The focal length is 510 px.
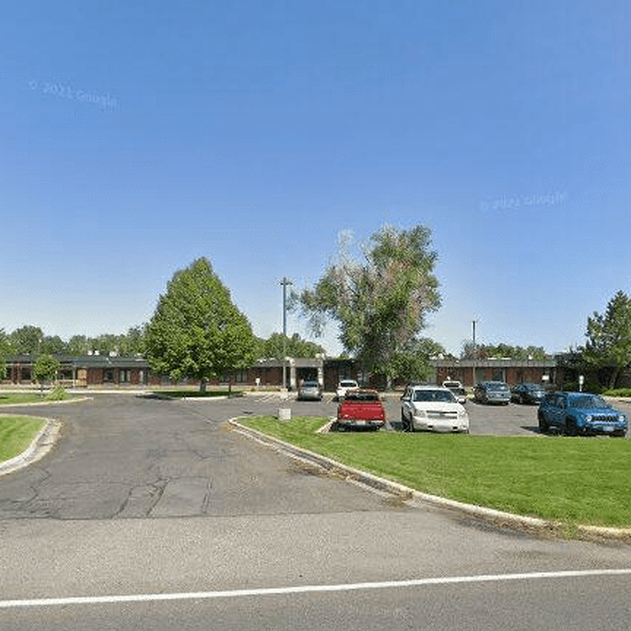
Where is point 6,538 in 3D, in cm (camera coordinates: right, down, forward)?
(-449, 325, 708)

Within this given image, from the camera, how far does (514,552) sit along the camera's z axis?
21.9 ft

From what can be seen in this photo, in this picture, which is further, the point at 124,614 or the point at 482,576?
the point at 482,576

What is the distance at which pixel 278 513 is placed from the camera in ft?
28.1

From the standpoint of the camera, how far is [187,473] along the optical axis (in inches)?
464

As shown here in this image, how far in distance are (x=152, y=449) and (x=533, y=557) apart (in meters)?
12.0

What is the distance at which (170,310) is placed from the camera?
4759 centimetres

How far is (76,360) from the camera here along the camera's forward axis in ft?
223

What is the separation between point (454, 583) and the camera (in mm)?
5599

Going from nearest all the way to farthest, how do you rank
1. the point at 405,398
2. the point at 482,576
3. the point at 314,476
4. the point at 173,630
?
the point at 173,630
the point at 482,576
the point at 314,476
the point at 405,398

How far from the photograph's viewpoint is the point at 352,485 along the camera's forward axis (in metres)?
10.7

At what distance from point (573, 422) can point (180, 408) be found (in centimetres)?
2235

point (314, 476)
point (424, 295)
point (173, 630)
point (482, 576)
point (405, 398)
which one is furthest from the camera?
point (424, 295)

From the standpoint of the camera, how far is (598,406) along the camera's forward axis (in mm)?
20553

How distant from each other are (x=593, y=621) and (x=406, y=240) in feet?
188

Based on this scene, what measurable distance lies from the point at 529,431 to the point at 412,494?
14.7 metres

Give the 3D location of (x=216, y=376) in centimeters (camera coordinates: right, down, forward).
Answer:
(-895, 566, 4597)

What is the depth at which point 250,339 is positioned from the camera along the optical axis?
46155 millimetres

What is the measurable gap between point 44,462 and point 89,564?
28.4 feet

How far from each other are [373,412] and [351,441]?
450cm

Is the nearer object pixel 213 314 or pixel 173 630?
pixel 173 630

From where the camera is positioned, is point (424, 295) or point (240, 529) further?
point (424, 295)

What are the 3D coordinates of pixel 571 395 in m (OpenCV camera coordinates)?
(10.89, 3.47, 21.71)
